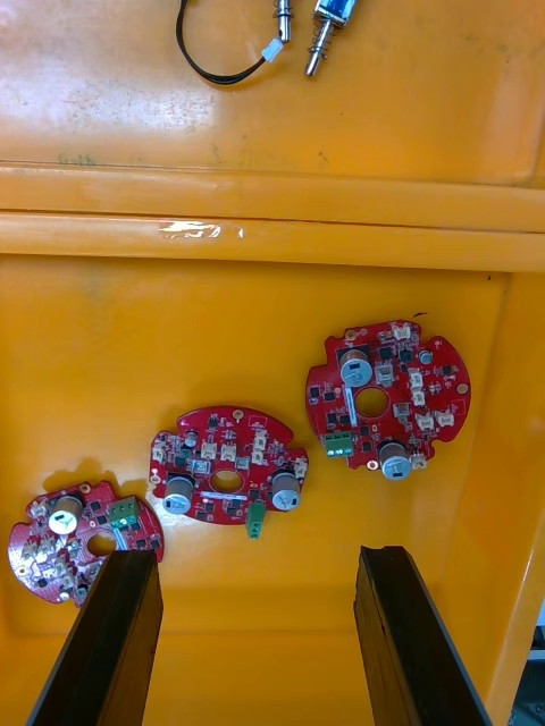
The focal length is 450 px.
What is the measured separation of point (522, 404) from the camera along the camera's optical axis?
23.4cm

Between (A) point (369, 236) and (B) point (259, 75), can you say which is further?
(B) point (259, 75)

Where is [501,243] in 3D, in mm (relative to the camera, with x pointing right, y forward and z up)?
(92, 171, 42)

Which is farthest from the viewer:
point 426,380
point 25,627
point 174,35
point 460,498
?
point 25,627

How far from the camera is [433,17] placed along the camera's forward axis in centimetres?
20.2

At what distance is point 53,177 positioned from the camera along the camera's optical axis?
0.157 metres

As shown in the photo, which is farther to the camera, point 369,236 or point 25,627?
point 25,627

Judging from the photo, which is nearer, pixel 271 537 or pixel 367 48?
pixel 367 48

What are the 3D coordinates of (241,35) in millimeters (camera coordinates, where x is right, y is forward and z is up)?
(-9, 201, 144)

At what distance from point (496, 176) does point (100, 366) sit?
23.3 centimetres

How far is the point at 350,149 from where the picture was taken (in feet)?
0.717

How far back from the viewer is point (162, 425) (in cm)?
26.3

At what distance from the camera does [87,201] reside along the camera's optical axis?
16.0 centimetres

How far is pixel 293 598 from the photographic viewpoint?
0.313 m

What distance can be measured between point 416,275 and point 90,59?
0.190m

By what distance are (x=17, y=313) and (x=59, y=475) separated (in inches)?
4.05

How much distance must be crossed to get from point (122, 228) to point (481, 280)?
0.189 metres

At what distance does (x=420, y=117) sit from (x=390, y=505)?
226 millimetres

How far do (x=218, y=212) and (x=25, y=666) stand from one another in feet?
1.079

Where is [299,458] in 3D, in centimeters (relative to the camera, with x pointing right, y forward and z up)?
(2.2, 25.9, -6.2)

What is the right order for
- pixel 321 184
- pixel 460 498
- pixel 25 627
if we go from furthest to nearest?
pixel 25 627 > pixel 460 498 > pixel 321 184

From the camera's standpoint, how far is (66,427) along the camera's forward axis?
0.261 m

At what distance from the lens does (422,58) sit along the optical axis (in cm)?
20.7
